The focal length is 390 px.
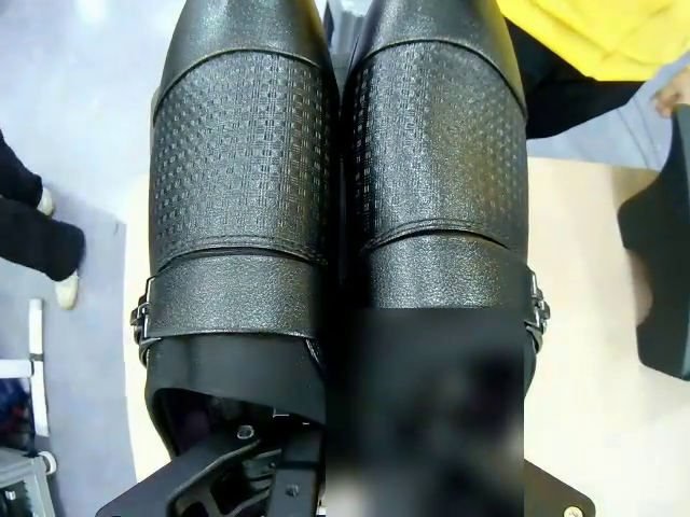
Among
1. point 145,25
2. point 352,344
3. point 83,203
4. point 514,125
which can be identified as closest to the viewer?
point 352,344

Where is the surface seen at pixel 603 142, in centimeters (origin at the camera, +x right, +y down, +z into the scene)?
(106.0, -49.9, 130.3)

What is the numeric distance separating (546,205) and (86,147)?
1.46m

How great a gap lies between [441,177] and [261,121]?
0.06 m

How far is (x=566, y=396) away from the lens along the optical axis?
0.974ft

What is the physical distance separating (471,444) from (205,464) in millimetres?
67

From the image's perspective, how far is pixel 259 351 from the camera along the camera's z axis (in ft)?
0.33

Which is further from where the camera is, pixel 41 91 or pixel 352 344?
pixel 41 91

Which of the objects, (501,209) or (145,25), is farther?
(145,25)

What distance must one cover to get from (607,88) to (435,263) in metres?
0.58

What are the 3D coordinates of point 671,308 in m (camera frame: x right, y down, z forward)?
(0.300, 0.041, 0.268)

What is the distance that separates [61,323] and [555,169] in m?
1.40

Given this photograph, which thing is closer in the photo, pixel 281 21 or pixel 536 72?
pixel 281 21

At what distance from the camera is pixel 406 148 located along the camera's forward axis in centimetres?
11.8

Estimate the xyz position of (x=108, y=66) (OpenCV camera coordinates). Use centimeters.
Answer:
(-95.9, -80.5, 123.8)

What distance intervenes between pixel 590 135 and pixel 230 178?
5.425 ft

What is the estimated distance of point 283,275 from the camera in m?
0.11

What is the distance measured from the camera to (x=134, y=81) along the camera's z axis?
122.4 cm

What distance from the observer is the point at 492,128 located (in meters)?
0.12

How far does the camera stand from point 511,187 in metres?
0.12

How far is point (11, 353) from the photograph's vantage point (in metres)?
1.02

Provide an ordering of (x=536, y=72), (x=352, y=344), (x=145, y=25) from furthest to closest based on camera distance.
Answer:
(x=145, y=25)
(x=536, y=72)
(x=352, y=344)

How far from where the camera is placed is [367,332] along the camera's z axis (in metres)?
0.10
